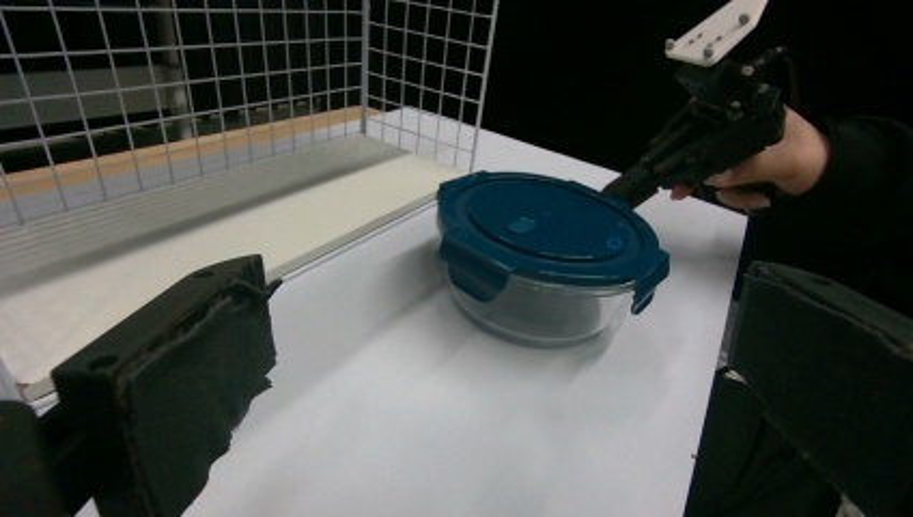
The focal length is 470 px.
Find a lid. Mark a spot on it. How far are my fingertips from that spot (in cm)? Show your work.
Where the fingertips would meet: pixel (496, 289), depth ≈ 11.4 cm
Lid: pixel (530, 227), depth ≈ 31.7 cm
Forward = object depth − fingertip depth = 31.7 − 11.4 = 20.3 cm
Right of the fingertips ≈ 4.1 cm
Down from the fingertips ≈ -2.9 cm
Straight-line distance = √(forward² + right² + down²) = √(20.3² + 4.1² + (-2.9)²) = 20.9 cm
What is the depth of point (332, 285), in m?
0.328
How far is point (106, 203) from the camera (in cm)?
35.0
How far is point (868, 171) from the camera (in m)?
0.348
